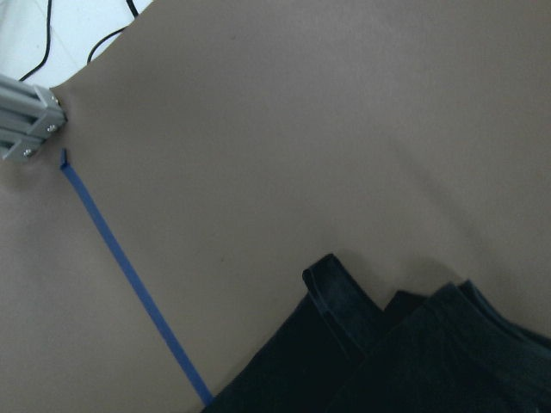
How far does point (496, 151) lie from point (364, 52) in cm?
11.1

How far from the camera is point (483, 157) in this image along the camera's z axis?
254mm

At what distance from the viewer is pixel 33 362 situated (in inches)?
14.04

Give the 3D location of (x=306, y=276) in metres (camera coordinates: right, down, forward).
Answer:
(0.020, 0.050, 0.277)

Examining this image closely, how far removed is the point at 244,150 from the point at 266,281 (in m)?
0.101

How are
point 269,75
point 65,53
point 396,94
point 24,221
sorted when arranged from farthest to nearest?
point 65,53, point 24,221, point 269,75, point 396,94

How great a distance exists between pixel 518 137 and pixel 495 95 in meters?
0.031

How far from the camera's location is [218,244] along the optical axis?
306mm

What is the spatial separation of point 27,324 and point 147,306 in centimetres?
13.1

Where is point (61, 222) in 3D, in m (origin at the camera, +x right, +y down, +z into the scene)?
(-0.191, 0.015, 0.354)

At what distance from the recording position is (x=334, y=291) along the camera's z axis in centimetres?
26.9

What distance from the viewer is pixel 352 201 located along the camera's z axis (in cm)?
27.6

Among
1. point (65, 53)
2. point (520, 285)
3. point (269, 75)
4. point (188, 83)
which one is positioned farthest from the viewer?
point (65, 53)

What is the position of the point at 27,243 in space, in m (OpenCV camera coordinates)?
(-0.228, 0.036, 0.364)

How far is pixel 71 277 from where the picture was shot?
34.7 centimetres

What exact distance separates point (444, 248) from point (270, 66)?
18.0cm

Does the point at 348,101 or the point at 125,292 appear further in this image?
the point at 125,292

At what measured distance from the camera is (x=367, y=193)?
0.273 metres

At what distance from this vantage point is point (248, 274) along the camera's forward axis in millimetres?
297

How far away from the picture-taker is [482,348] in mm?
230

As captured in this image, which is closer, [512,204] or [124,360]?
[512,204]

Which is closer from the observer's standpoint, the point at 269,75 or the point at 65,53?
the point at 269,75

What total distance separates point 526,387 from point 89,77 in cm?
39.3
